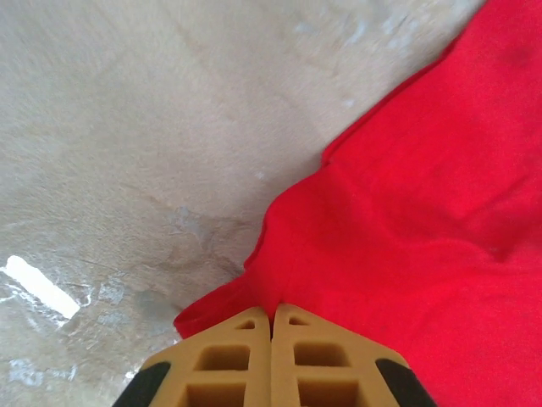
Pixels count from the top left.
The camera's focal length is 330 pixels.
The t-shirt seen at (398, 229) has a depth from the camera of 5.0in.
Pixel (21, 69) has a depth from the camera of 3.7in.
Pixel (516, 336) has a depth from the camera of 5.9in.
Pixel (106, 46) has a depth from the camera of 3.9in.
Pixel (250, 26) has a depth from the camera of 4.4in.
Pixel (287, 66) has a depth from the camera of 4.6in.
